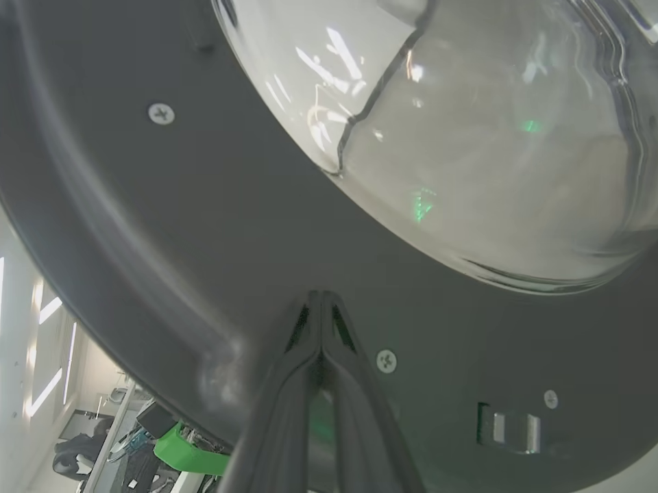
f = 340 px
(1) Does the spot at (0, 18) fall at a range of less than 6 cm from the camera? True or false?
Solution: False.
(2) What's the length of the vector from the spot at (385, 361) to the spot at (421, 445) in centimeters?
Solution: They're about 3 cm apart.
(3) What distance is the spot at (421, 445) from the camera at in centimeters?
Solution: Around 11 cm.
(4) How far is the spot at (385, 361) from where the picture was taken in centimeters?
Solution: Close to 11 cm.
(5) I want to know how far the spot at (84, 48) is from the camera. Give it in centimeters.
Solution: I'd say 10 cm.
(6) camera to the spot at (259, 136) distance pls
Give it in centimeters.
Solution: Maybe 12 cm.
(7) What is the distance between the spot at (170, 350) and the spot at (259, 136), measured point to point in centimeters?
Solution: approx 7 cm
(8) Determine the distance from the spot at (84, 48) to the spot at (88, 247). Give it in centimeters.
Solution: The distance is about 6 cm.
